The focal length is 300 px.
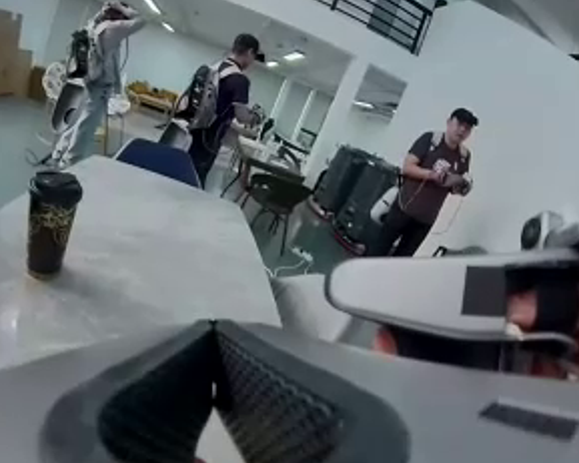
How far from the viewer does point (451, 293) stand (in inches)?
4.91

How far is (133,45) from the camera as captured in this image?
15.845 ft

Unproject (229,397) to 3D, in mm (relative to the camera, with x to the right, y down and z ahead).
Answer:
(-19, 61, 105)

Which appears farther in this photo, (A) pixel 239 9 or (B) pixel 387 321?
(A) pixel 239 9

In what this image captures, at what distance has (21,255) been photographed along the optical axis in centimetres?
43.9

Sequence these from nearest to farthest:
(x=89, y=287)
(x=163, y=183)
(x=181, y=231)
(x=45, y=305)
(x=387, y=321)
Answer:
1. (x=387, y=321)
2. (x=45, y=305)
3. (x=89, y=287)
4. (x=181, y=231)
5. (x=163, y=183)

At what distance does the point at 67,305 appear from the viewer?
428 mm

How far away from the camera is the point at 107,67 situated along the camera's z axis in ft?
6.031

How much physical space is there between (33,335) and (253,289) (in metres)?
0.507

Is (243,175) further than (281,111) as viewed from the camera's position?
No

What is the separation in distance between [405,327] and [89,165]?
42.98 inches

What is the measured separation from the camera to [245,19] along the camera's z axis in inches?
161.32

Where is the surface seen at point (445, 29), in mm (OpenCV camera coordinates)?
(2490, -2818, 3825)

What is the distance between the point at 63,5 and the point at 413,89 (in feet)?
20.650

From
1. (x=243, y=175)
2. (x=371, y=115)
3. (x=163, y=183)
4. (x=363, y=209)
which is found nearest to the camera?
(x=163, y=183)

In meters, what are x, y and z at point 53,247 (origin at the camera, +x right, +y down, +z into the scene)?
(-0.387, 0.043, 0.409)

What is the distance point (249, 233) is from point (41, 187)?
73.4cm

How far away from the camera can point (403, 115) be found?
4.436 meters

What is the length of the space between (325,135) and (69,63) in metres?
3.876

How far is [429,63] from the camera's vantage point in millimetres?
4071

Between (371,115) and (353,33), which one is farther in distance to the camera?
(371,115)

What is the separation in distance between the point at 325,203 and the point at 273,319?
11.817 ft

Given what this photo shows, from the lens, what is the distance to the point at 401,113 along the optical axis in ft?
14.695
